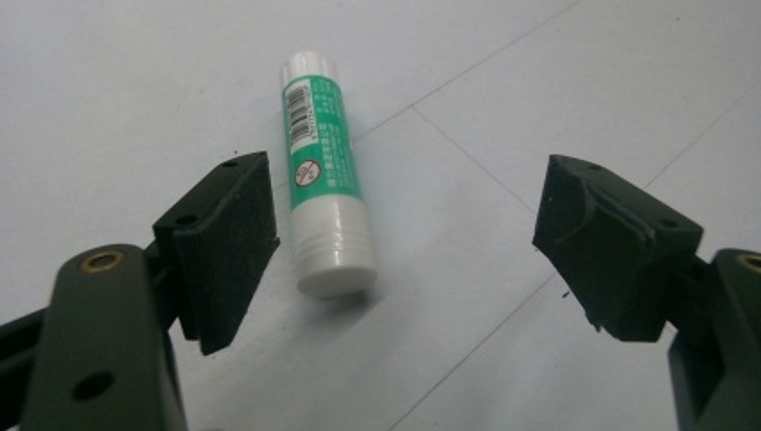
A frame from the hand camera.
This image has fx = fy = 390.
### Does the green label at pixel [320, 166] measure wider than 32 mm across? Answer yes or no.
no

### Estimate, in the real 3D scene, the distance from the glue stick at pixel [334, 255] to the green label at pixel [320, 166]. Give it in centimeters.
It comes to 3.3 cm.

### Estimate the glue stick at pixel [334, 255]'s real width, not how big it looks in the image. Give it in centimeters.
The glue stick at pixel [334, 255]: about 2.2 cm.

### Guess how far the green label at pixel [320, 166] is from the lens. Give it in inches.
Its depth is about 5.1 in.

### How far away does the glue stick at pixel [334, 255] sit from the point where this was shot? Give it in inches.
The camera is 4.5 in from the glue stick at pixel [334, 255].

